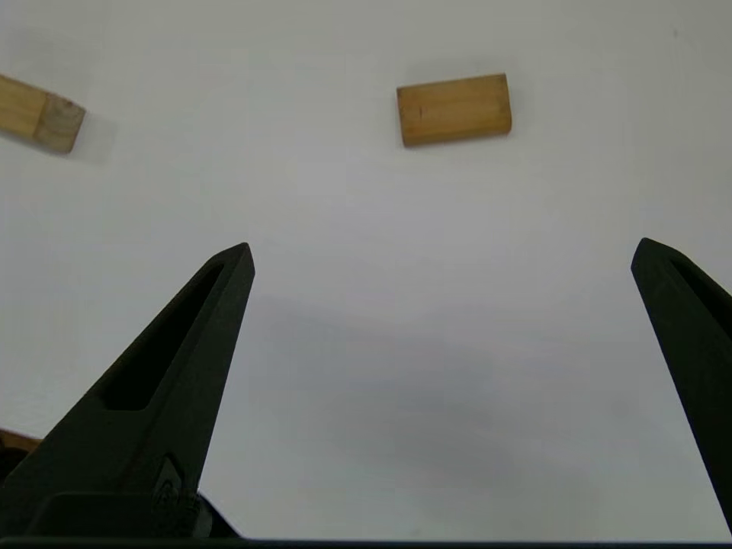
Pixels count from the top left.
camera depth of the spot at x=284, y=260 ... 32.5 cm.
camera-to-spot at x=424, y=213 distance ... 33.7 cm.
distance from camera to the spot at x=276, y=501 ... 31.2 cm.
the spot at x=287, y=27 depth from viewpoint ... 33.5 cm.
measured depth of the spot at x=259, y=388 ... 31.5 cm.
the spot at x=257, y=443 camera range ... 31.3 cm.
